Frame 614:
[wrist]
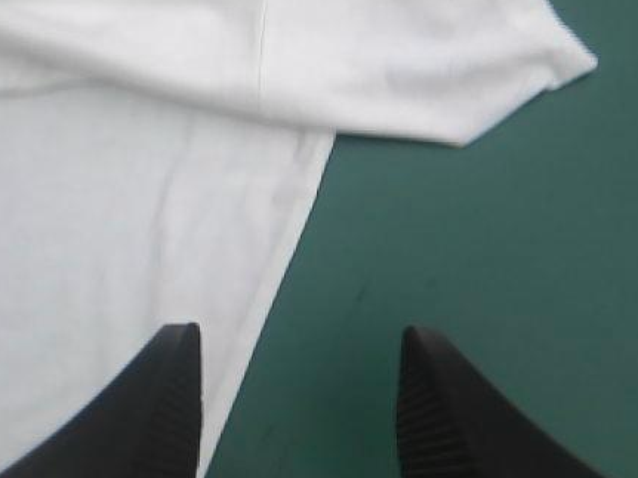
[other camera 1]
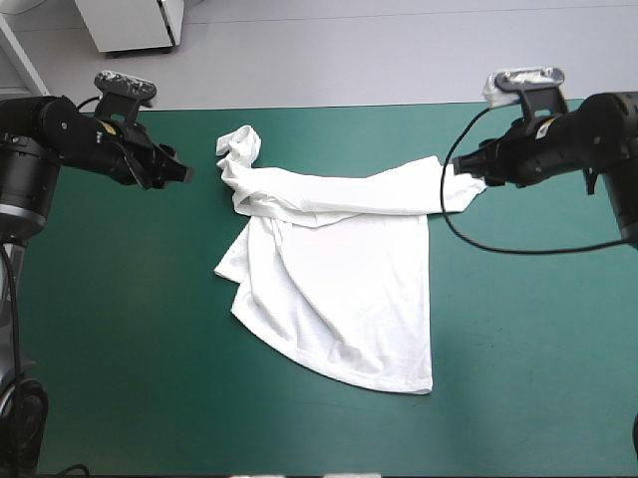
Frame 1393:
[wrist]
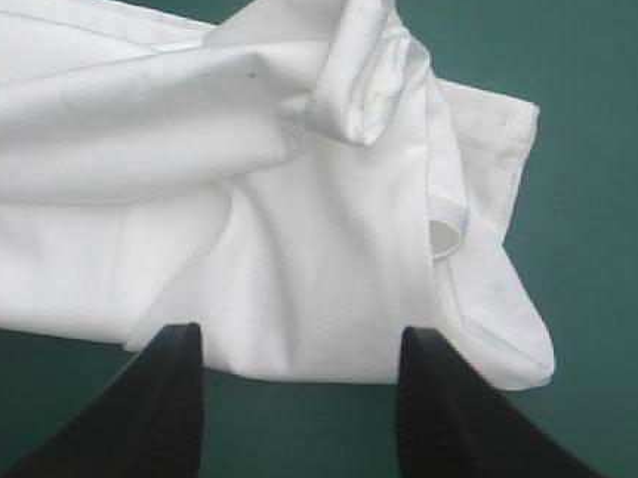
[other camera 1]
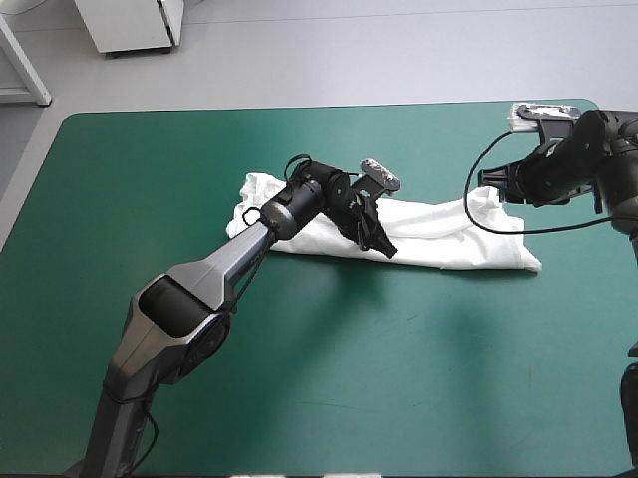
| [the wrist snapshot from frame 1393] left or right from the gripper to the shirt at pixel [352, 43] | Right |
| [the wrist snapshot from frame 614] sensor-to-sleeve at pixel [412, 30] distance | 40.1 cm |
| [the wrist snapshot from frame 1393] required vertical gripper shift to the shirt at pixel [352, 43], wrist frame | Up 3.6 cm |
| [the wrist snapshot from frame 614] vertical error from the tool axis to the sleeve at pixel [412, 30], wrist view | Up 1.1 cm |
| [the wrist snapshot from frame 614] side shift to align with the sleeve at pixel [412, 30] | Right 6.4 cm |
